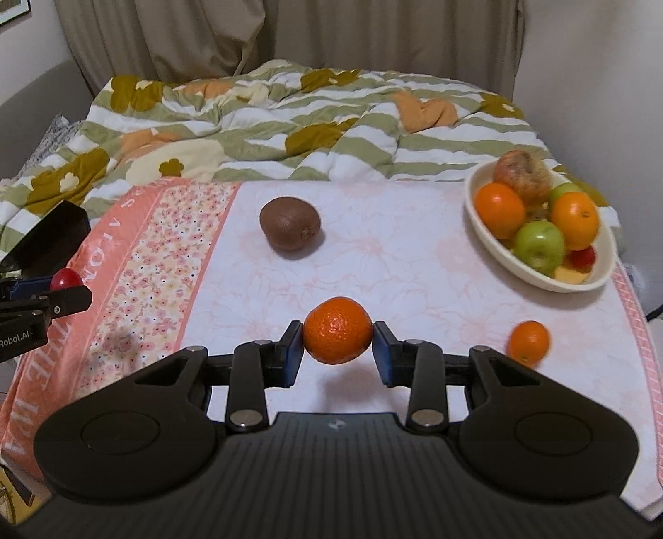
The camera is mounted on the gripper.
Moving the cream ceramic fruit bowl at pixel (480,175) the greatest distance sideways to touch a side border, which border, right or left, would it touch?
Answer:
left
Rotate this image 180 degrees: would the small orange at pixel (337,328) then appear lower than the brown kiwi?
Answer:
no
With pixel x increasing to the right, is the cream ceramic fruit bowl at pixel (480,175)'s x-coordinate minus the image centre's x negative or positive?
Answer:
positive
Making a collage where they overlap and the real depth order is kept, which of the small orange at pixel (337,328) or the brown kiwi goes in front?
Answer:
the small orange
